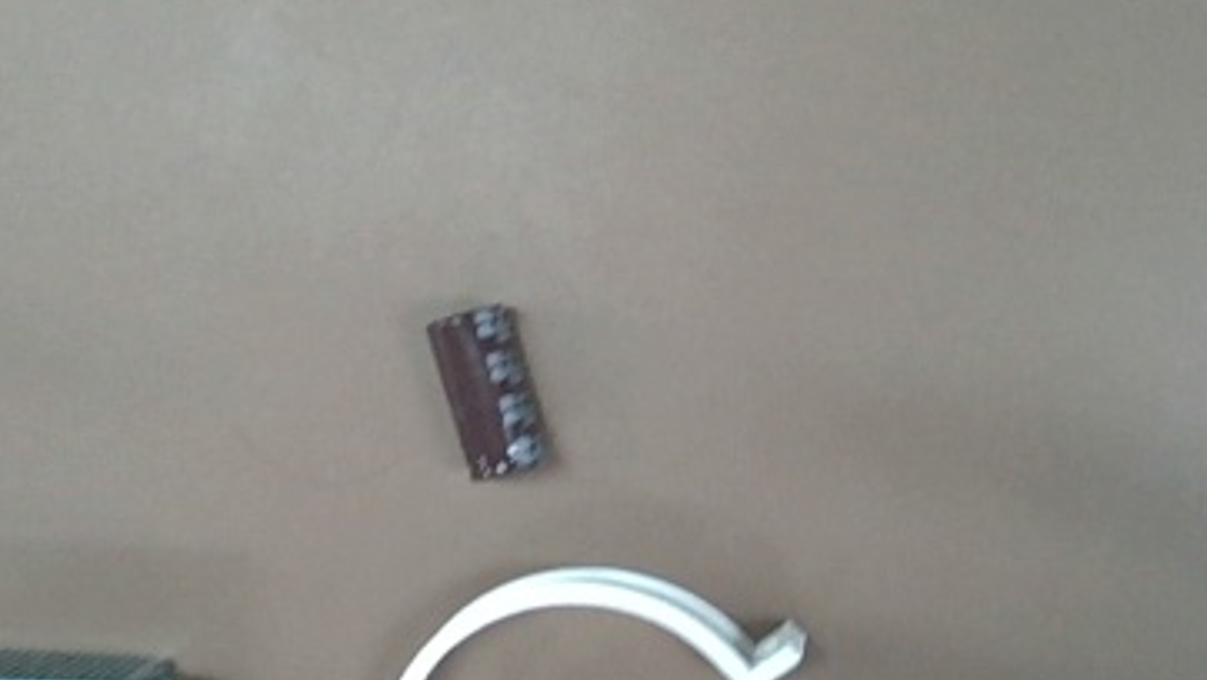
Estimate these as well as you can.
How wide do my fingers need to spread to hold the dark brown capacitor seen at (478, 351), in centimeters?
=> 3.1cm
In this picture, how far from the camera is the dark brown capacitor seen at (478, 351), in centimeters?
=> 46.7cm
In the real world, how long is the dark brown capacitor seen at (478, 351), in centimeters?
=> 6.2cm
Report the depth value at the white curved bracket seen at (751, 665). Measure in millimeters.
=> 473mm
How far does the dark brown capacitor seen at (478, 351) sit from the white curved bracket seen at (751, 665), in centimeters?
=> 15.2cm
